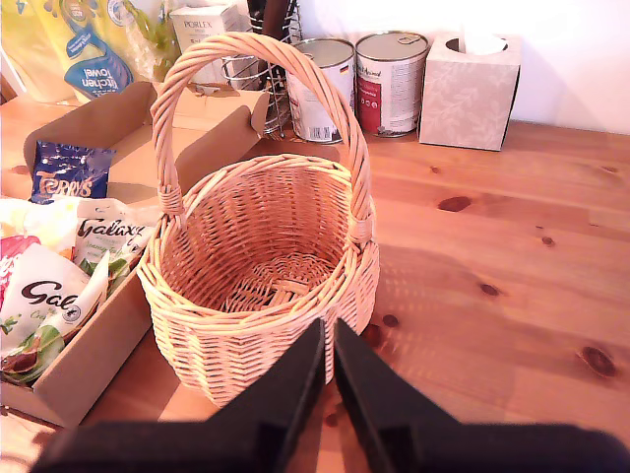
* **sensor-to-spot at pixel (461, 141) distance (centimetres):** 62
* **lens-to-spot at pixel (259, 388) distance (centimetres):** 9
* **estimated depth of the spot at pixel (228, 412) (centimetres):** 8
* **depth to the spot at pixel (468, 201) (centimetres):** 56
